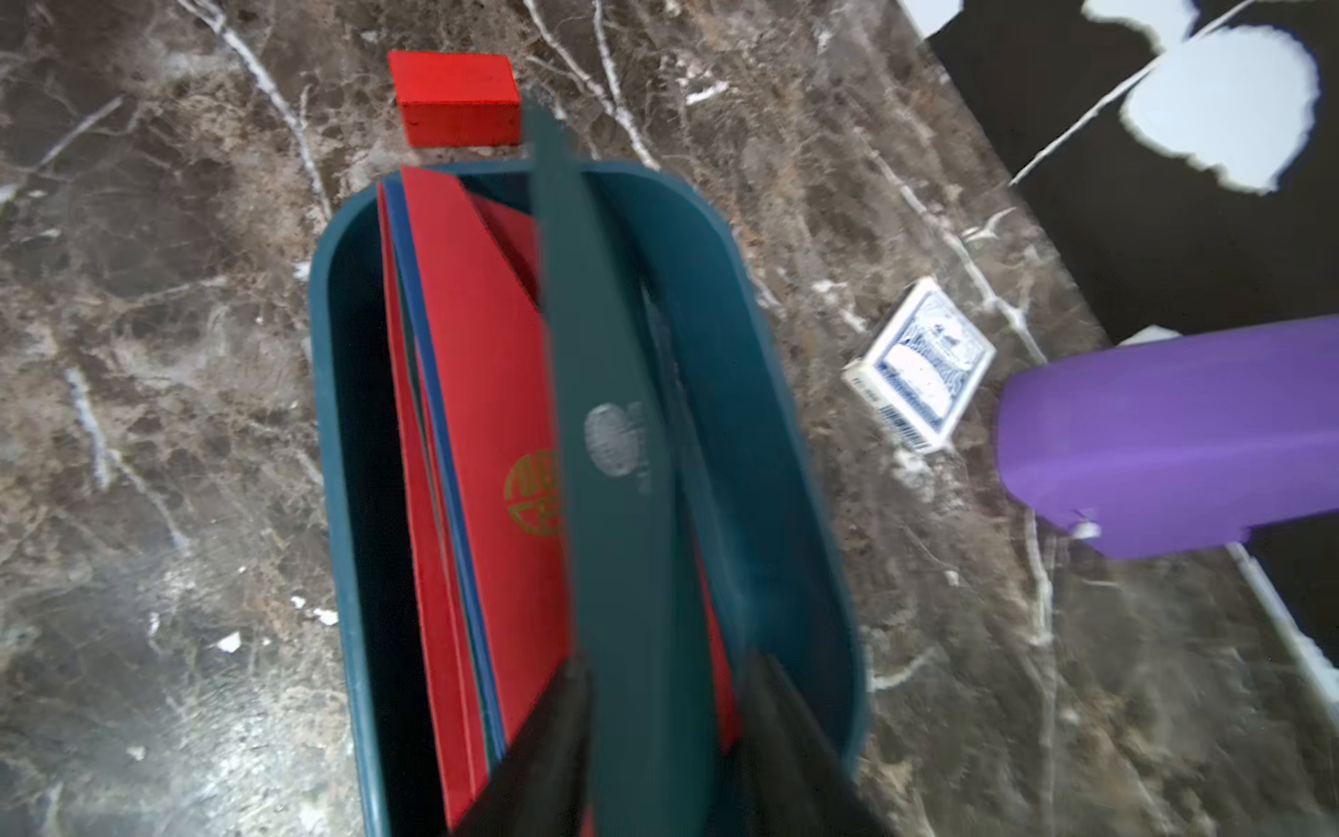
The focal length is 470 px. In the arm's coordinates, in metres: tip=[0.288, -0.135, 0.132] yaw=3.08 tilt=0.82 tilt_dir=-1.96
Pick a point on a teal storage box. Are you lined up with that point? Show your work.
Teal storage box: pixel (783, 602)
Where the gripper would land, going straight down: (566, 610)
Offset right in the image ≈ 0.093 m
Offset up in the image ≈ 0.003 m
Image right, in the arm's axes = (cos(yaw), sin(yaw)) = (cos(3.08), sin(3.08)) = (-0.998, 0.062)
Image up, in the arm's axes = (-sin(yaw), cos(yaw)) = (-0.062, -0.998)
Move = offset right · image right + offset up · image up = 0.093 · (-0.998, 0.062) + 0.003 · (-0.062, -0.998) = (-0.093, 0.003) m
New position = tip + move = (0.288, -0.135) + (-0.093, 0.003) = (0.195, -0.132) m
Length of the move = √((-0.093)² + 0.003²) = 0.093 m
Lined up (within 0.02 m)? 0.093 ≥ 0.02, so no
